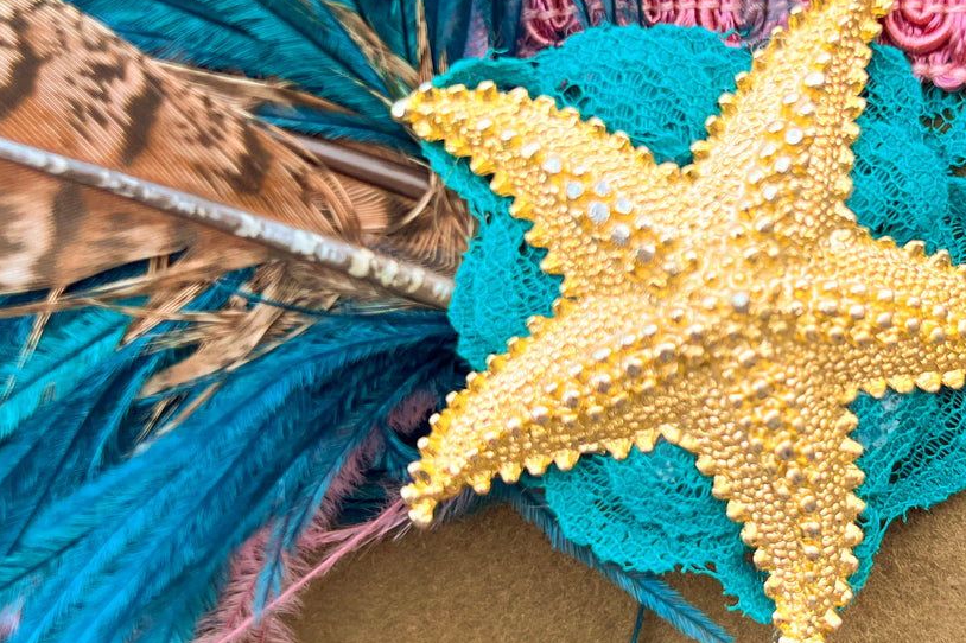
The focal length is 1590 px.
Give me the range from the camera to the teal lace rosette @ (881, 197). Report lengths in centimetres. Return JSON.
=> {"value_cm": 13.3}
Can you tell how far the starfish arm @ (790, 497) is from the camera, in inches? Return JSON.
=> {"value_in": 5.2}
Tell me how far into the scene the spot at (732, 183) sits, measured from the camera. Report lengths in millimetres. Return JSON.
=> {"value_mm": 132}
